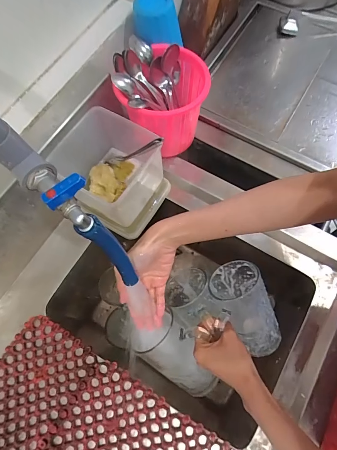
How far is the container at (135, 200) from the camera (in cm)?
52.2
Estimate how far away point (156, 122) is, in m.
0.488
